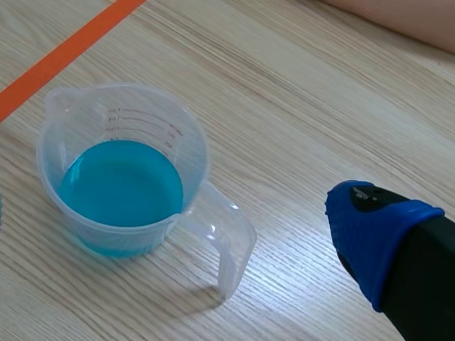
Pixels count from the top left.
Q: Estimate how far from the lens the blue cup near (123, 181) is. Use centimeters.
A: Around 27.7 cm.
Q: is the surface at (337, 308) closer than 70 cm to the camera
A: Yes.
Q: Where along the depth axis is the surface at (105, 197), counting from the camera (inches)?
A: Around 10.7 in.
